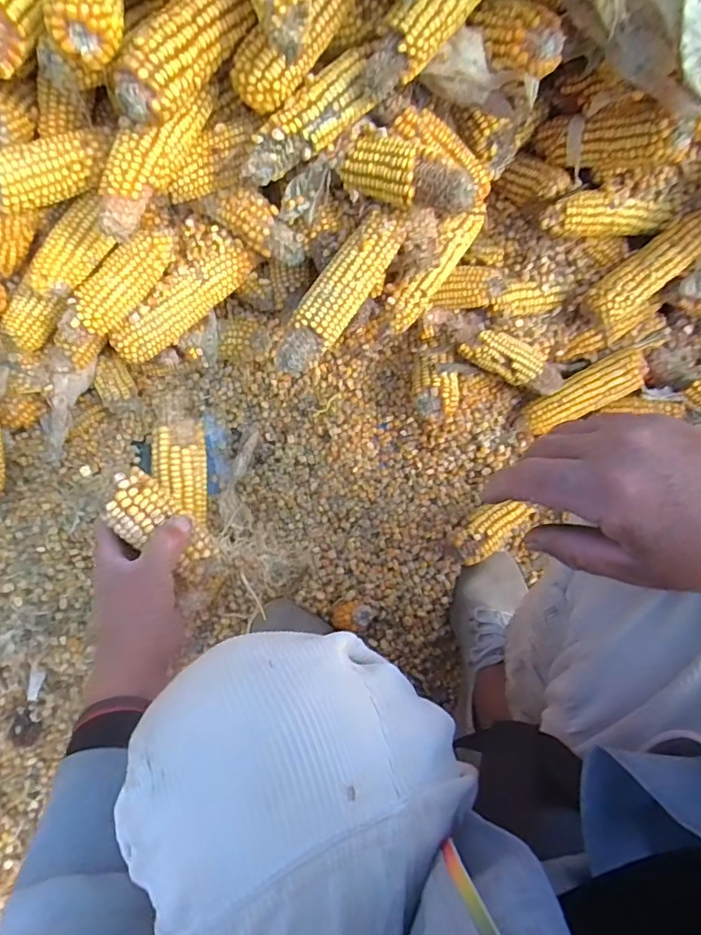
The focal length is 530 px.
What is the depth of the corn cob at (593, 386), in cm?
66.3
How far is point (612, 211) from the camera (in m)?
0.58
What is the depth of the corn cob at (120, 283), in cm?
54.1
